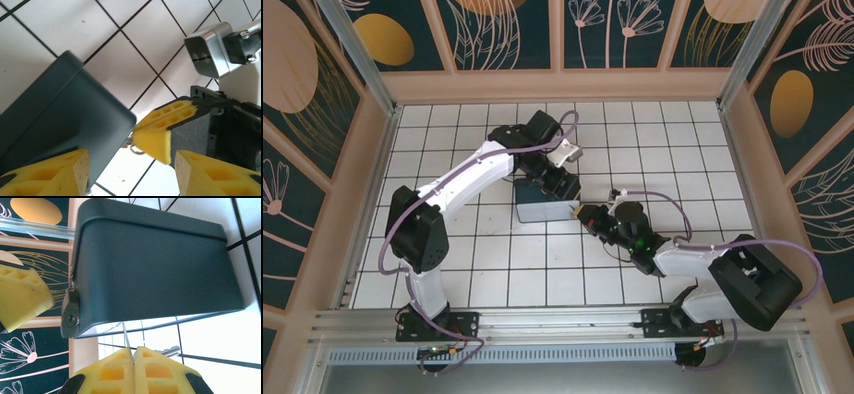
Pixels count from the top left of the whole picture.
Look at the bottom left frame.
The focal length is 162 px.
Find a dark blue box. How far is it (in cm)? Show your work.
Location: (155, 267)
Opposite edges: (135, 205), (153, 318)
Size in pixels = sqrt((153 - 135)**2 + (318 - 205)**2) = 114 px
Physical size ~ 7.5 cm
Distance = focal length * physical size / size in pixels = 162 * 7.5 / 114 = 10.7 cm
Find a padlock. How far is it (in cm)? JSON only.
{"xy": [70, 315], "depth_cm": 12.5}
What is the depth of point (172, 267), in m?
0.11
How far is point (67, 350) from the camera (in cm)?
66.6
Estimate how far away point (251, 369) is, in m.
0.13
